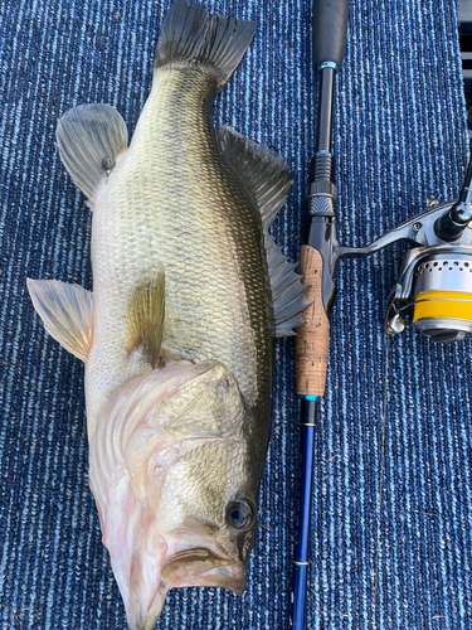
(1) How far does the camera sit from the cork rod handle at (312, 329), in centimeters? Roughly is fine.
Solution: 49 centimeters.
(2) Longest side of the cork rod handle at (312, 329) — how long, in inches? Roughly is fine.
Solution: It's 4 inches long.
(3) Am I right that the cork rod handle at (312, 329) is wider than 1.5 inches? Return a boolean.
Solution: False
